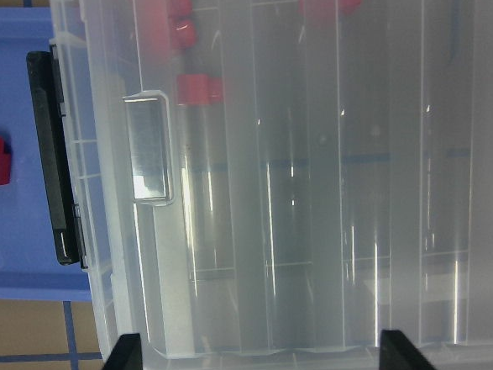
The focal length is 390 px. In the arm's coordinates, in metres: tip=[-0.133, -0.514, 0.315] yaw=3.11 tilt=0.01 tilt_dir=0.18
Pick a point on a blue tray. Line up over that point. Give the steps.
Blue tray: at (6, 256)
Going straight down, the gripper lands at: (243, 217)
Offset right in the picture ≈ -0.298 m
Offset up in the picture ≈ -0.046 m
Picture right, in the arm's axes = (cos(yaw), sin(yaw)) = (cos(3.11), sin(3.11)) = (-1.000, 0.032)
Picture up, in the arm's axes = (-sin(yaw), cos(yaw)) = (-0.032, -1.000)
Move = offset right × picture right + offset up × picture up = -0.298 × (-1.000, 0.032) + (-0.046) × (-0.032, -1.000) = (0.299, 0.036) m
Target = tip + move = (-0.133, -0.514) + (0.299, 0.036) = (0.166, -0.478) m
Length of the move = √(0.299² + 0.036²) = 0.301 m
Already lined up (within 0.02 m)? 0.301 ≥ 0.02, so no
